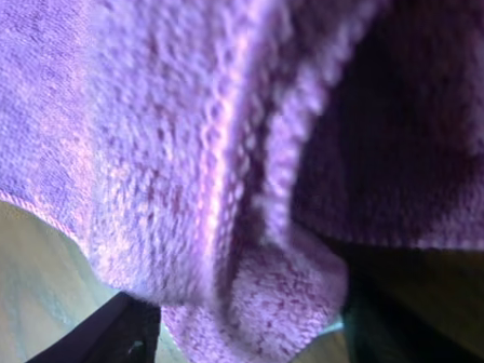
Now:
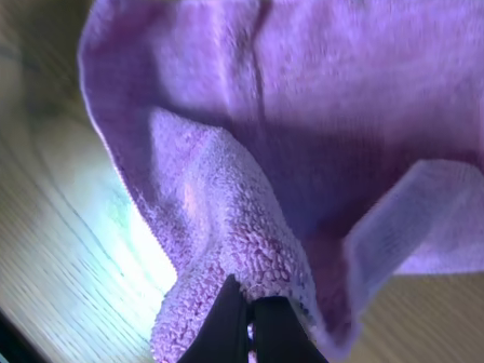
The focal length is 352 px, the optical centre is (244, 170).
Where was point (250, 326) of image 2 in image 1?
on the gripper
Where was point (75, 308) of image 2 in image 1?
out of view
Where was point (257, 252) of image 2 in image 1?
moved
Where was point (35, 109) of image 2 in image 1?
out of view
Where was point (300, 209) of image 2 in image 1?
out of view
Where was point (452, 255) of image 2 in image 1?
out of view
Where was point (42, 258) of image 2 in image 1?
out of view
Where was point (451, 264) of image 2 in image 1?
out of view
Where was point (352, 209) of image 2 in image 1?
out of view
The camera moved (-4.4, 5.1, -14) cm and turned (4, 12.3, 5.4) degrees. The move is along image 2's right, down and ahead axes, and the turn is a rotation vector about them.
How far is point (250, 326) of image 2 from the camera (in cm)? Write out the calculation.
Match in image 1: it moves with the camera, so can't triangulate
Estimated depth ≈ 6.9 cm
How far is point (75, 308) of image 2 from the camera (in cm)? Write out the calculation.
Match in image 1: out of view, so can't triangulate
Estimated depth ≈ 29.7 cm
